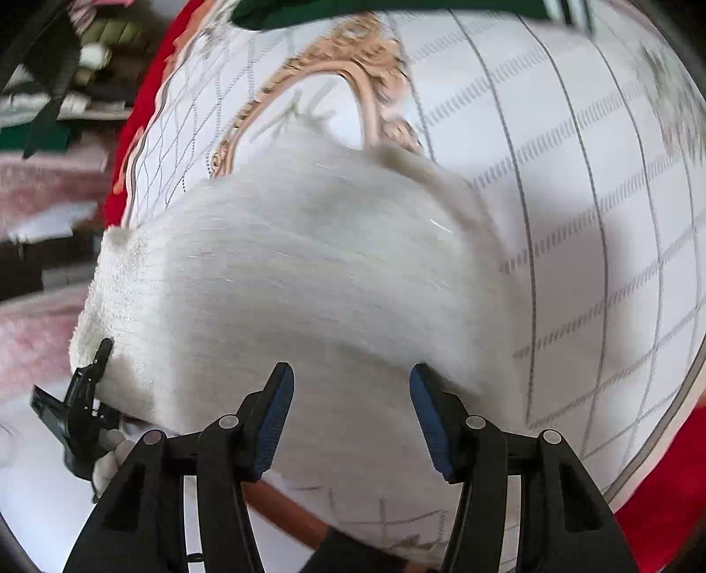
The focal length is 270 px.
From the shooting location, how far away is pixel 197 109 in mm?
250

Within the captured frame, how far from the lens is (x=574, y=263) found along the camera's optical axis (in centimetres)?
11.8

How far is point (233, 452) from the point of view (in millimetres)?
65

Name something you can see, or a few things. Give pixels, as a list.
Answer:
- bed (595, 247)

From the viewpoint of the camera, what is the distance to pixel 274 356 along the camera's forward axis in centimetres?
15.1

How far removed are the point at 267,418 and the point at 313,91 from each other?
0.227 m

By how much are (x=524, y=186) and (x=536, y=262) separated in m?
0.045

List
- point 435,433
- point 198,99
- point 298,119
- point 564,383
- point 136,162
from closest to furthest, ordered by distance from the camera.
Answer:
point 435,433
point 564,383
point 298,119
point 198,99
point 136,162

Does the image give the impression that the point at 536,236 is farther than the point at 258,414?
Yes

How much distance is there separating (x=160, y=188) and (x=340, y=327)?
1.184ft

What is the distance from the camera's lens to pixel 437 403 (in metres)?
0.092

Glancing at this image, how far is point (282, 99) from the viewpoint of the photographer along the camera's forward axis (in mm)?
188

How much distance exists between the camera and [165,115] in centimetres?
29.2

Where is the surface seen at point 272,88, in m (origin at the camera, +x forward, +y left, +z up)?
(0.191, 0.071, 0.195)

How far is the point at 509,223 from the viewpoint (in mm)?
134

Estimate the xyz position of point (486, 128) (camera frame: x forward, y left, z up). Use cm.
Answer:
(12.8, -8.3, 10.4)

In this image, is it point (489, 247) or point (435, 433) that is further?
point (489, 247)

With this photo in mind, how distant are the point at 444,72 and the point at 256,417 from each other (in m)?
0.219
